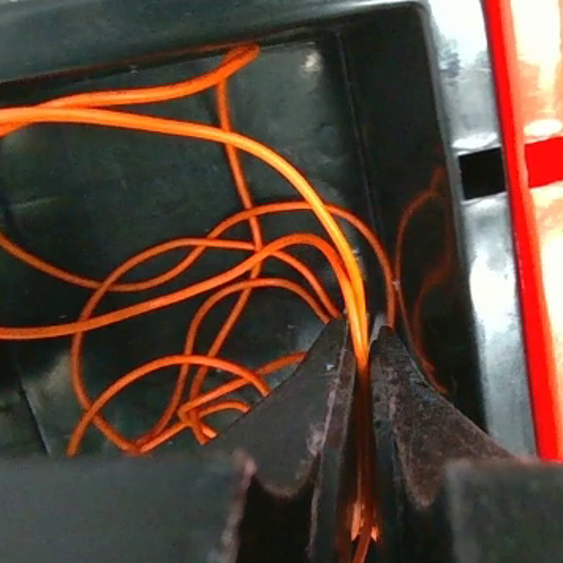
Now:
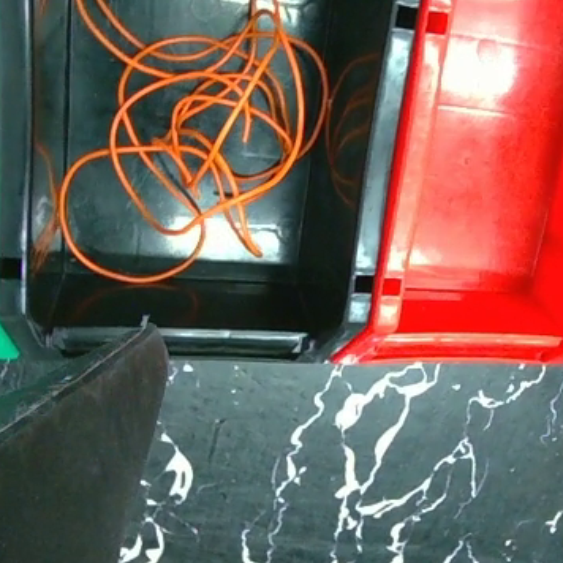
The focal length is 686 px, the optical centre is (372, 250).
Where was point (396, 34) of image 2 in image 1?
[471, 211]
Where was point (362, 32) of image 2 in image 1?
[409, 188]
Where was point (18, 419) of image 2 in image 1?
on the gripper
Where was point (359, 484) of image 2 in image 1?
out of view
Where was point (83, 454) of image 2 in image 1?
on the gripper
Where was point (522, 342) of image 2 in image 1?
out of view
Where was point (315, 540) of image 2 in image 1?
out of view
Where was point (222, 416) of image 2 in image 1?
out of view
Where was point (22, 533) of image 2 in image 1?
on the gripper
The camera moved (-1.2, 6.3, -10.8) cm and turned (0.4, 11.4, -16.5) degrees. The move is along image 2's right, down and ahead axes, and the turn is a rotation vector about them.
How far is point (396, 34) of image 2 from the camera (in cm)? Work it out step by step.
Match in image 1: (471, 211)
Lens distortion: small
With the camera's turn undone = (471, 211) rotated by (-0.4, -11.4, 16.5) degrees = (342, 226)
Disparity in y = 226 - 34 = 192 px
Pixels from centre = 226 - 250 = -24 px
Depth = (focal length · move down - pixels from centre · move ahead) / disparity = (686 · 6.3 - (-24) · (-10.8)) / 192 = (4321.8 - 259.2) / 192 = 4062.6 / 192 = 21.2 cm
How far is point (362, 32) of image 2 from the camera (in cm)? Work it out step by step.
Match in image 1: (409, 188)
Lens distortion: small
With the camera's turn undone = (409, 188) rotated by (-0.4, -11.4, 16.5) degrees = (289, 186)
Disparity in y = 186 - 32 = 154 px
Pixels from centre = 186 - 250 = -64 px
Depth = (focal length · move down - pixels from centre · move ahead) / disparity = (686 · 6.3 - (-64) · (-10.8)) / 154 = (4321.8 - 691.2) / 154 = 3630.6 / 154 = 23.6 cm
